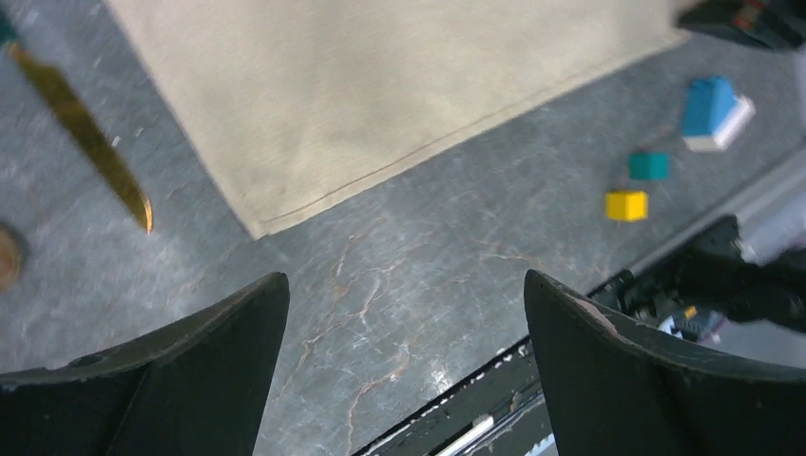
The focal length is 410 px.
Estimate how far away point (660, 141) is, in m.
0.435
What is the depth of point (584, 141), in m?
0.392
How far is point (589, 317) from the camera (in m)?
0.097
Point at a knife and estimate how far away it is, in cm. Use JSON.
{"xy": [43, 75], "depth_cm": 22.8}
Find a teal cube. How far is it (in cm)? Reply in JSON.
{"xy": [647, 163], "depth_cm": 40.2}
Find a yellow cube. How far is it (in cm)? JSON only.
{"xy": [628, 201], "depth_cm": 39.3}
